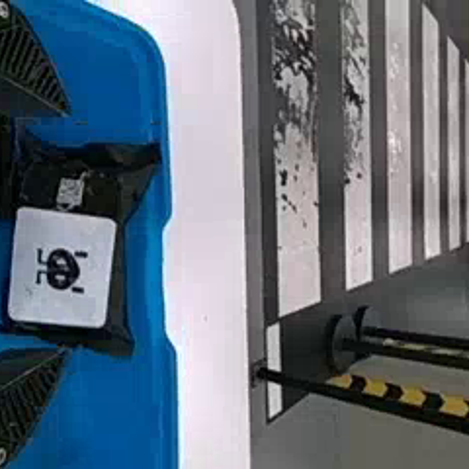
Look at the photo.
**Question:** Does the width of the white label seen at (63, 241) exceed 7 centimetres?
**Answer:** nope

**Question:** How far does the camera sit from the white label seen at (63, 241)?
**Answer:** 24 centimetres

